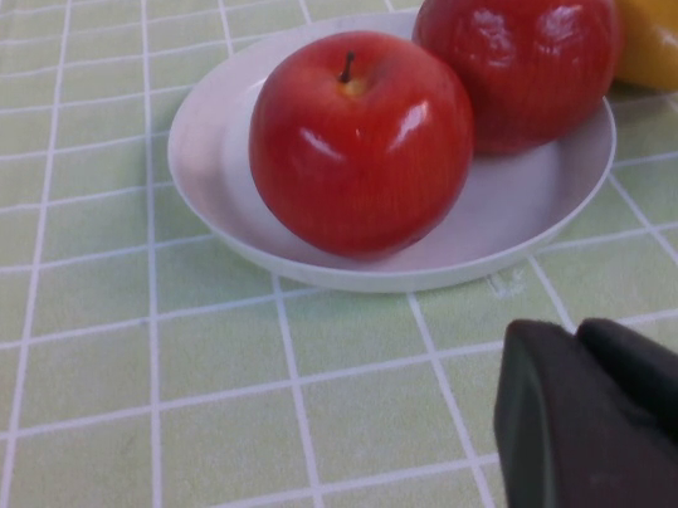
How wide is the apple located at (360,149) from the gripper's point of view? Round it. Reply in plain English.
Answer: About 8 cm.
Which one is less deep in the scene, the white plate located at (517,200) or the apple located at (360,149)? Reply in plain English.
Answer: It looks like the apple is nearer.
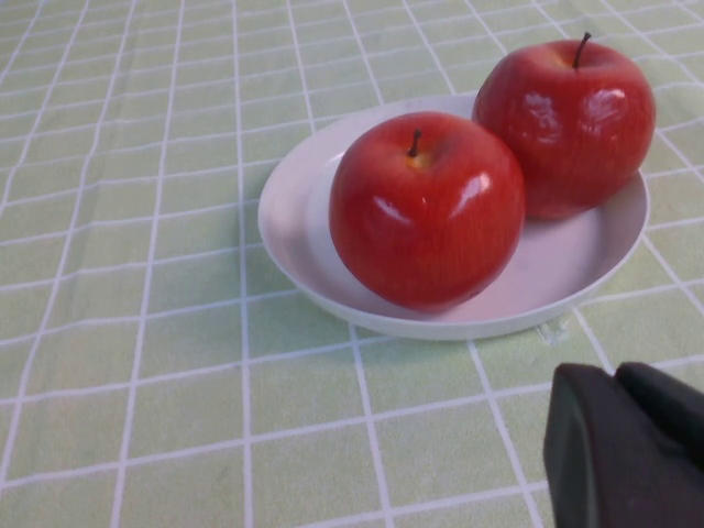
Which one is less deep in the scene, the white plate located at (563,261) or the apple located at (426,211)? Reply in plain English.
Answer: It looks like the apple is nearer.
